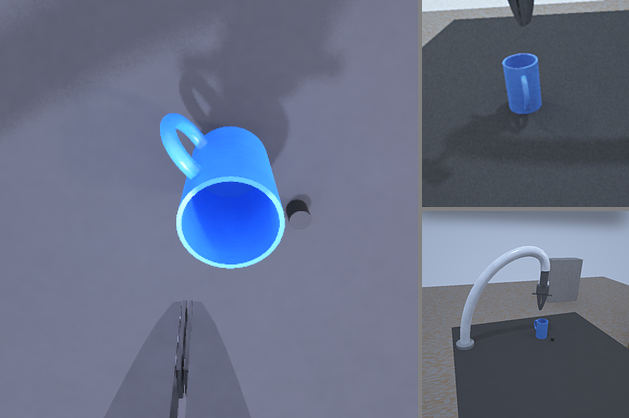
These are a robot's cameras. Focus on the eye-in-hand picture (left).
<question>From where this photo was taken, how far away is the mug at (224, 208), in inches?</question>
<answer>11.2</answer>
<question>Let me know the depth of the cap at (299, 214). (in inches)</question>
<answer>11.4</answer>
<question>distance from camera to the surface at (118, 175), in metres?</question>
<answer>0.302</answer>
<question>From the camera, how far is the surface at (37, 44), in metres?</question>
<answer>0.252</answer>
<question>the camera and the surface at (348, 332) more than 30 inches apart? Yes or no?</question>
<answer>No</answer>
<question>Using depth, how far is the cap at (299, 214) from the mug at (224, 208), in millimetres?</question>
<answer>64</answer>
